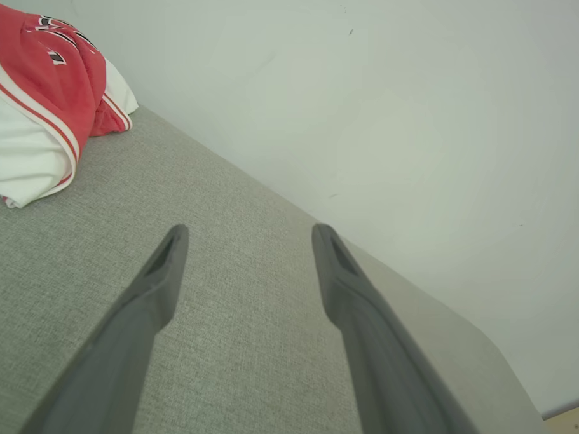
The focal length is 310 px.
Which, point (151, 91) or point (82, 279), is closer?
point (82, 279)

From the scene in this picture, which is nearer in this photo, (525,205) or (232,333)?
(232,333)

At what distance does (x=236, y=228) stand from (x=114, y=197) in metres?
0.124

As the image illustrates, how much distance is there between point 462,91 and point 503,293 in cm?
55.4

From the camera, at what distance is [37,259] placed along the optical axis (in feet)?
0.549

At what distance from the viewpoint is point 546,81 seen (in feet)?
1.943

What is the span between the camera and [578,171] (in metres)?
0.687

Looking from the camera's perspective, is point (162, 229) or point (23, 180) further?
point (162, 229)

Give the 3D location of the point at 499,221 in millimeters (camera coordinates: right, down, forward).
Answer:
(459, 11, 736)

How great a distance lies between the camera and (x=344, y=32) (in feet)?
1.718

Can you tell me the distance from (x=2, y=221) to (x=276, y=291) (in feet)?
0.712

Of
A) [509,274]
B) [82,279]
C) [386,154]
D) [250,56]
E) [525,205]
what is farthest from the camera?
[509,274]

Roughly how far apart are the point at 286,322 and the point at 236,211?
0.137m

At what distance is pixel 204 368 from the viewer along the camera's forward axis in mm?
194

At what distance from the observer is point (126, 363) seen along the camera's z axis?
0.060 meters

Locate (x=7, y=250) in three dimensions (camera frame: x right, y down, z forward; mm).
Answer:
(-167, 20, 159)

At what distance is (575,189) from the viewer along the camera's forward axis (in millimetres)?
708

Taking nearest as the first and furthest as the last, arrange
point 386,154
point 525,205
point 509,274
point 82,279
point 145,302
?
point 145,302
point 82,279
point 386,154
point 525,205
point 509,274

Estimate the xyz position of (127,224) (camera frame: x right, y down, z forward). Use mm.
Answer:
(-127, 6, 228)

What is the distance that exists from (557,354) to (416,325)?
88.4cm

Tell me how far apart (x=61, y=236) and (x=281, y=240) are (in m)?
0.226

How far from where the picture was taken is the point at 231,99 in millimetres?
559

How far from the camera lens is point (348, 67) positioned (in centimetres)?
55.1
